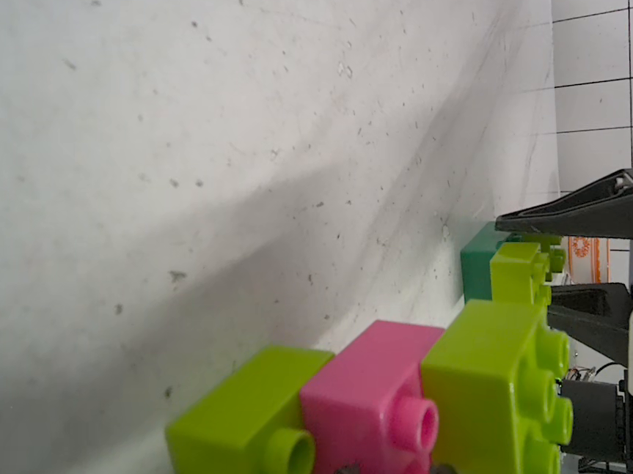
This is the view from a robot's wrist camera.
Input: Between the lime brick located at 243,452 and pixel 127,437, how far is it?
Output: 0.021 m.
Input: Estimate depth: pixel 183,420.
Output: 0.100 m.
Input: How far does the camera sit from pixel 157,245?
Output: 0.094 m.
